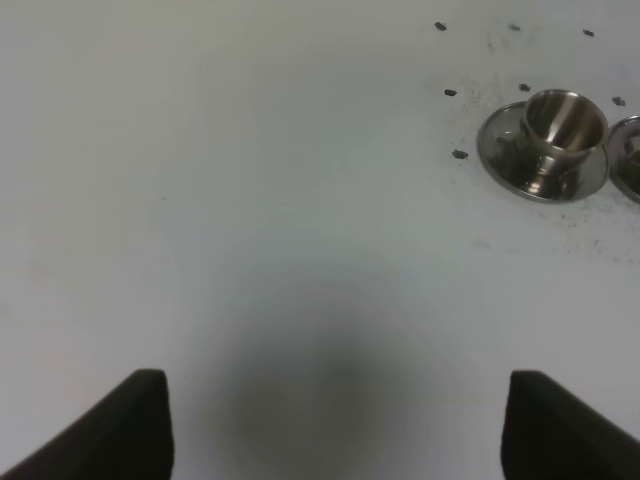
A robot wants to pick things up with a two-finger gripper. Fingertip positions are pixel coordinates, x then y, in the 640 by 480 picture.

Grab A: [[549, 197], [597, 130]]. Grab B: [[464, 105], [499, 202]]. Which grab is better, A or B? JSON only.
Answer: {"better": "A", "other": "misses"}

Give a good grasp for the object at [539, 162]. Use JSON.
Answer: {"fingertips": [[485, 146], [612, 155]]}

